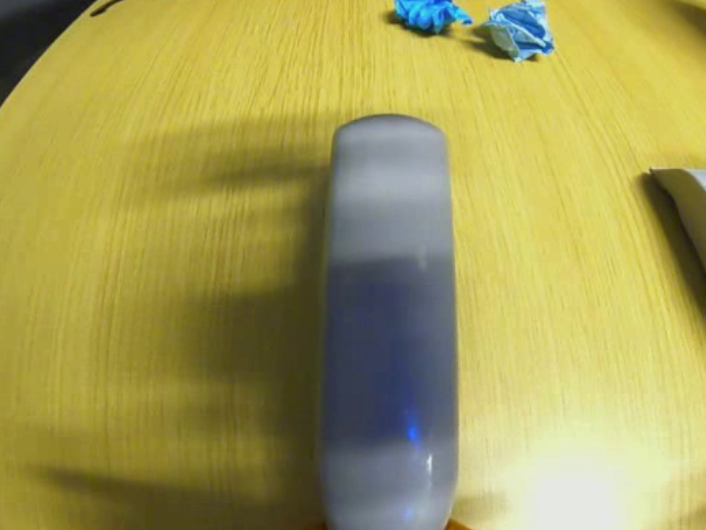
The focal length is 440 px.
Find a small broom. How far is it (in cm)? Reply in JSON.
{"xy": [389, 345], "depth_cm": 10.6}
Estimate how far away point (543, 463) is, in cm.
14.7
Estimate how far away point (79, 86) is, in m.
0.216
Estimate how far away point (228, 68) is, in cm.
20.9
